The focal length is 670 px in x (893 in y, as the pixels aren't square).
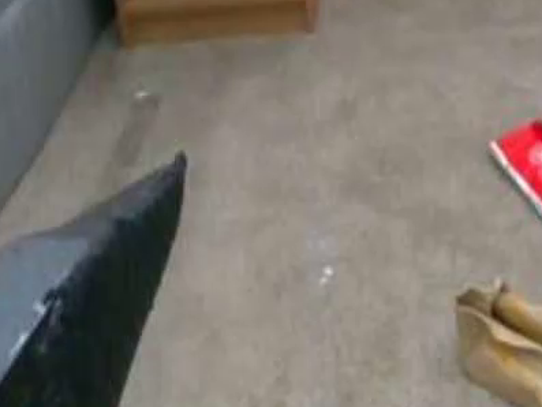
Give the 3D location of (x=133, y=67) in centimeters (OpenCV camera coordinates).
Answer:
(-26.3, -20.4, 140.0)

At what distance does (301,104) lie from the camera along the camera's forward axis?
1.200 m

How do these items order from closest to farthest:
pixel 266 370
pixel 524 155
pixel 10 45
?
pixel 266 370 < pixel 524 155 < pixel 10 45

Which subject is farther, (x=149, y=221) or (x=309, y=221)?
(x=309, y=221)

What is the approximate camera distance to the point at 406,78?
122.3 cm

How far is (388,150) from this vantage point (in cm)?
105.6

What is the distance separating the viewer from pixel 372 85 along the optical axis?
47.83 inches

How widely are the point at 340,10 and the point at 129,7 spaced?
0.444m

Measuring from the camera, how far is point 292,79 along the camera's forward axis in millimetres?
1274

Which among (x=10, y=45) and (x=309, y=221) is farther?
(x=10, y=45)

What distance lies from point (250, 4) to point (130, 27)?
254mm

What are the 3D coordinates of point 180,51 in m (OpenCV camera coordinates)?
(-0.176, -0.236, 1.429)

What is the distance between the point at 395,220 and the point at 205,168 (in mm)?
326

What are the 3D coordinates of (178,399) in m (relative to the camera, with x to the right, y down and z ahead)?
(-0.096, 0.160, 0.763)

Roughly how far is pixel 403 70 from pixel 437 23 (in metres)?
0.193

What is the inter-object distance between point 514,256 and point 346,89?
0.477m

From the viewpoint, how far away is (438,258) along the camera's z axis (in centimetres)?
85.3

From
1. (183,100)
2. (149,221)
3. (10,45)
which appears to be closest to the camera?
(149,221)

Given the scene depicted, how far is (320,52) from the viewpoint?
1348 mm

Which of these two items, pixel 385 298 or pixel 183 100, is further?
pixel 183 100

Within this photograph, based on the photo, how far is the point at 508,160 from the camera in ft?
3.100

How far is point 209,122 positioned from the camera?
1.203 metres

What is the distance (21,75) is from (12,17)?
0.229ft
